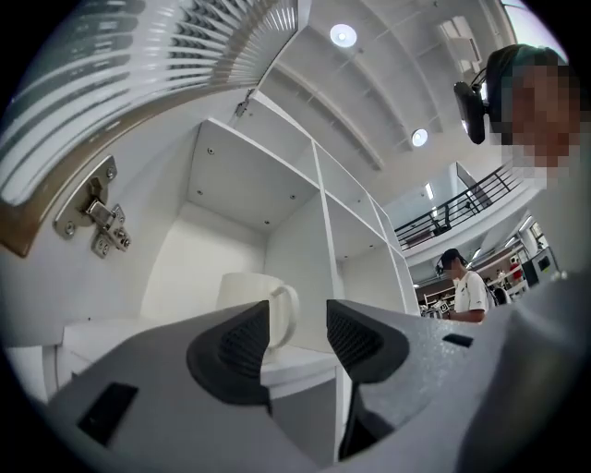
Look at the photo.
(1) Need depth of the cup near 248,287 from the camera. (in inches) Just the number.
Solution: 5.5
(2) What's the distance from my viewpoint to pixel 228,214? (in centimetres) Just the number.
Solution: 37.3
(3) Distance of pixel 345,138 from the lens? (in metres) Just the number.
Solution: 3.524
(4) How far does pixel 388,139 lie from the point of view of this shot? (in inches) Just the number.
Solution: 121.2
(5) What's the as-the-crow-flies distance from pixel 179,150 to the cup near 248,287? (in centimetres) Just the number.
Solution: 22.3
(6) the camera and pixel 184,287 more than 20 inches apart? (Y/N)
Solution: N.
